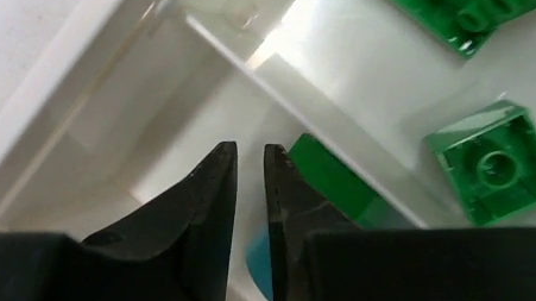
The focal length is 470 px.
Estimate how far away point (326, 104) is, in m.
0.174
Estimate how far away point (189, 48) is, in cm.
17.5
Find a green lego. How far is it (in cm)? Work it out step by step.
Position in the image: (498, 167)
Edge pixels: (471, 115), (518, 210)
Apparent size = √((518 - 471)² + (210 - 115)²) = 106 px
True size ≈ 3.5 cm
Depth = focal length × true size / apparent size = 470 × 3.5 / 106 = 15.5 cm
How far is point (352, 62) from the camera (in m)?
0.178
